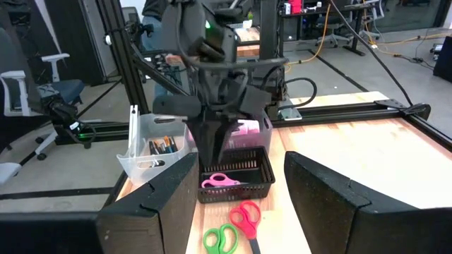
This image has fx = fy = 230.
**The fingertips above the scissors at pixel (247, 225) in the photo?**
yes

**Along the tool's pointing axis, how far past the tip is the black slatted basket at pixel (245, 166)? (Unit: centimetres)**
34.9

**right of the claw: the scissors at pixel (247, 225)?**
yes

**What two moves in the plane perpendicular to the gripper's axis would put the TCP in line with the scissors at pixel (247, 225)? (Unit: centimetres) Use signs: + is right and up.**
[2.7, -23.7]

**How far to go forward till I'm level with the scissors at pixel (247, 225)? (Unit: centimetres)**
20.5

